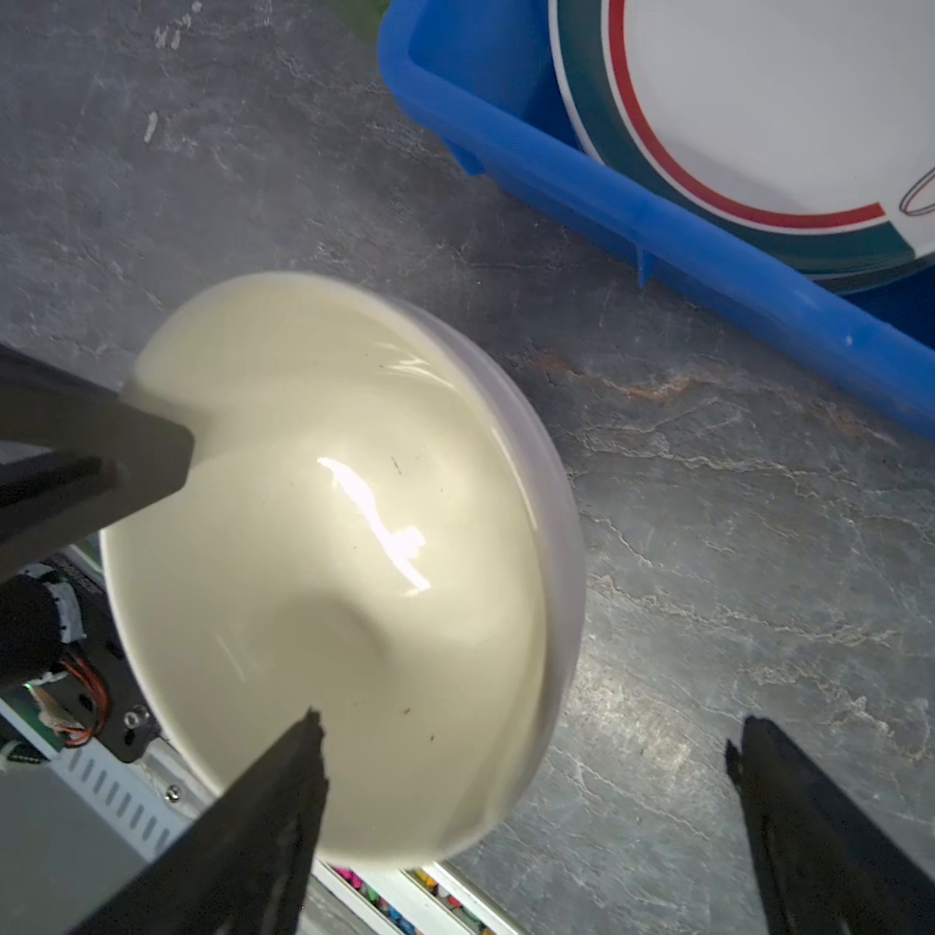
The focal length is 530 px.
Estimate the left/right move needed to align the gripper with the teal-red plate seen at <828, 106>. [m] Round it.
right 0.12 m
